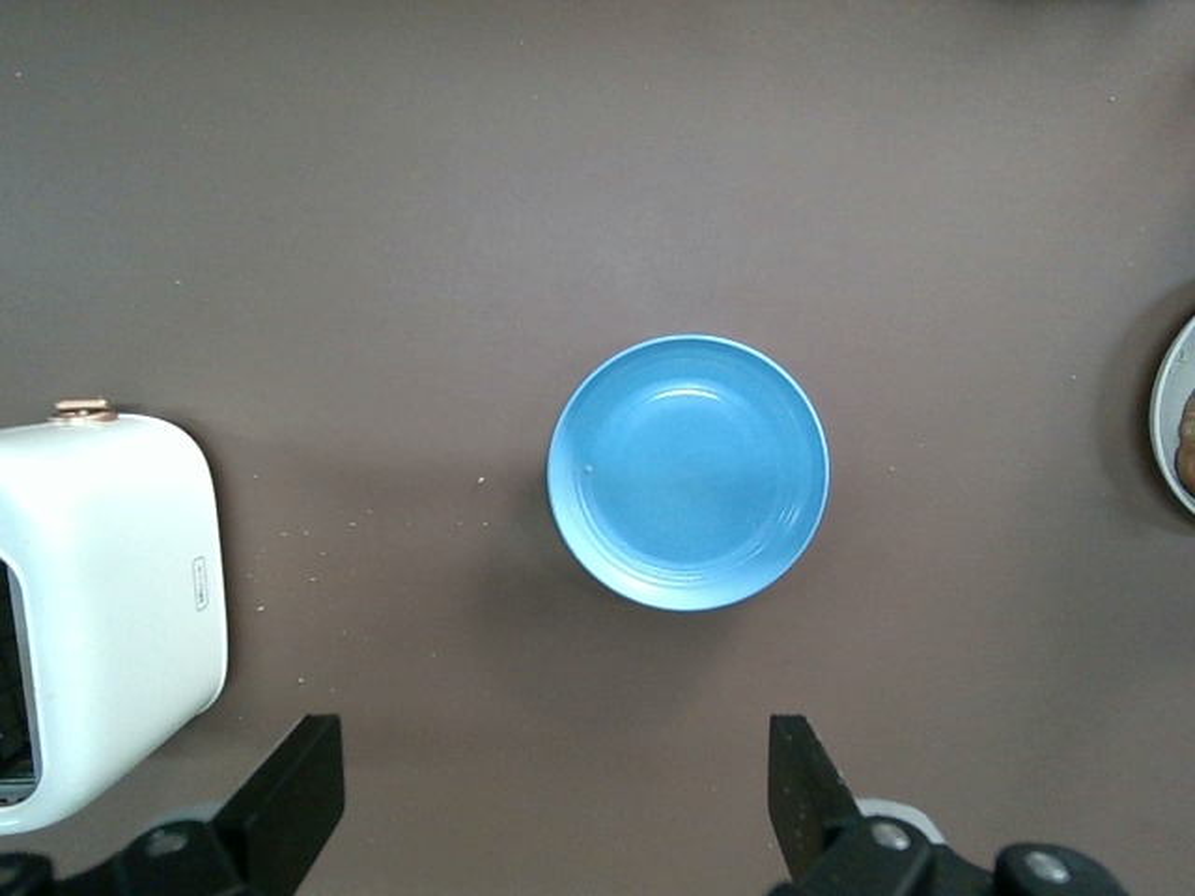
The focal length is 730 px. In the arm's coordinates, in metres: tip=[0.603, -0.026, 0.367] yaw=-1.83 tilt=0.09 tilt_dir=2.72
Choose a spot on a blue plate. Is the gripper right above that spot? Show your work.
Blue plate: at (686, 458)
Going straight down, the gripper lands at: (596, 454)
Gap right in the picture ~ 0.064 m
Gap up in the picture ~ -0.005 m
Picture right, in the arm's axes = (cos(yaw), sin(yaw)) = (cos(-1.83), sin(-1.83)) = (-0.256, -0.967)
Picture up, in the arm's axes = (-sin(yaw), cos(yaw)) = (0.967, -0.256)
Move = gap right * picture right + gap up * picture up = 0.064 * (-0.256, -0.967) + (-0.005) * (0.967, -0.256) = (-0.021, -0.061) m
New position = tip + move = (0.603, -0.026) + (-0.021, -0.061) = (0.582, -0.087) m
Length of the move = sqrt((-0.021)**2 + (-0.061)**2) = 0.065 m
Lined up (within 0.02 m)? 0.065 >= 0.02, so no
